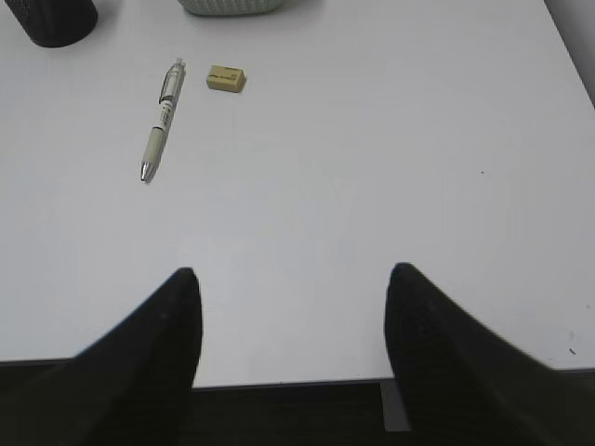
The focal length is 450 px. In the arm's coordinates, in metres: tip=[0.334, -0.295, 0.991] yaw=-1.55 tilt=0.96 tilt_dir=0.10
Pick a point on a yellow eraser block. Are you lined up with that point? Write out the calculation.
Yellow eraser block: pixel (224, 78)
Going straight down, the gripper lands at: (325, 402)
Gap right in the image ~ -0.082 m
Gap up in the image ~ 0.284 m
Image right, in the arm's axes = (cos(yaw), sin(yaw)) = (cos(-1.55), sin(-1.55)) = (0.021, -1.000)
Image up, in the arm's axes = (-sin(yaw), cos(yaw)) = (1.000, 0.021)
Move = gap right * image right + gap up * image up = -0.082 * (0.021, -1.000) + 0.284 * (1.000, 0.021) = (0.282, 0.088) m
New position = tip + move = (0.334, -0.295) + (0.282, 0.088) = (0.616, -0.207) m
Length of the move = sqrt(0.282**2 + 0.088**2) = 0.295 m
Lined up (within 0.02 m)? 0.295 >= 0.02, so no
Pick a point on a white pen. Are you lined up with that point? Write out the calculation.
White pen: pixel (174, 78)
Going straight down, the gripper lands at: (325, 402)
Gap right in the image ~ -0.135 m
Gap up in the image ~ 0.297 m
Image right, in the arm's axes = (cos(yaw), sin(yaw)) = (cos(-1.55), sin(-1.55)) = (0.021, -1.000)
Image up, in the arm's axes = (-sin(yaw), cos(yaw)) = (1.000, 0.021)
Move = gap right * image right + gap up * image up = -0.135 * (0.021, -1.000) + 0.297 * (1.000, 0.021) = (0.294, 0.141) m
New position = tip + move = (0.334, -0.295) + (0.294, 0.141) = (0.628, -0.154) m
Length of the move = sqrt(0.294**2 + 0.141**2) = 0.326 m
Lined up (within 0.02 m)? 0.326 >= 0.02, so no
